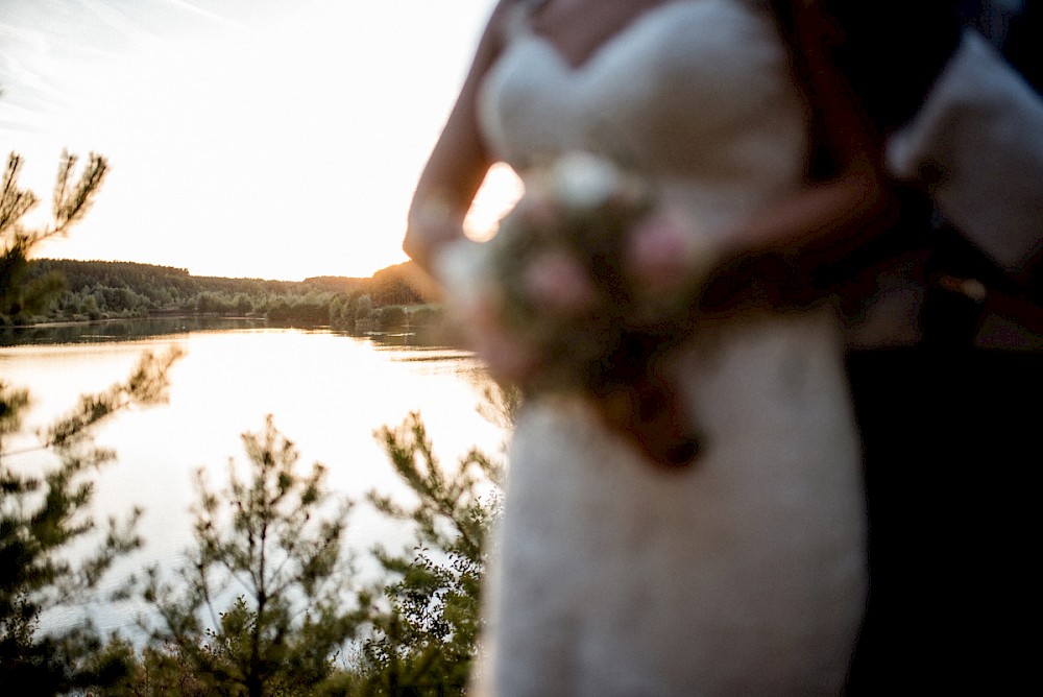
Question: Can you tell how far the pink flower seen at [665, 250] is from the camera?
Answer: 82.4 centimeters.

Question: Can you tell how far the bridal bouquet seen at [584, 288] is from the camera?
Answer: 84.1 centimeters.

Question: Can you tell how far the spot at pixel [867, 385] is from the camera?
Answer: 107.3 centimeters.

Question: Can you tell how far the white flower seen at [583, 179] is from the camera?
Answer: 84.7 centimeters.

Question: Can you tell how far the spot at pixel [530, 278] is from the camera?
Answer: 85.4 centimeters.

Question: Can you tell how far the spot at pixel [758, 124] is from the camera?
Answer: 93.0 centimeters.

